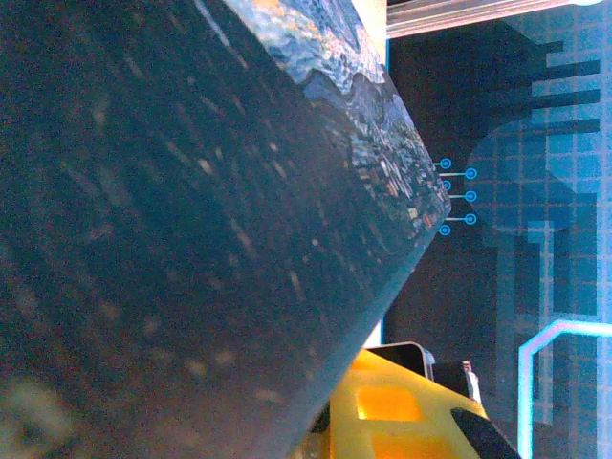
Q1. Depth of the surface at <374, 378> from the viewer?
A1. approximately 7.2 cm

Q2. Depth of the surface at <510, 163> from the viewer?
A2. approximately 57.7 cm

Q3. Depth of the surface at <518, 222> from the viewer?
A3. approximately 56.8 cm

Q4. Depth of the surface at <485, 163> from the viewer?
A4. approximately 59.2 cm

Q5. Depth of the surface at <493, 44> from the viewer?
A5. approximately 59.5 cm

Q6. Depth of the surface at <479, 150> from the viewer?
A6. approximately 59.6 cm

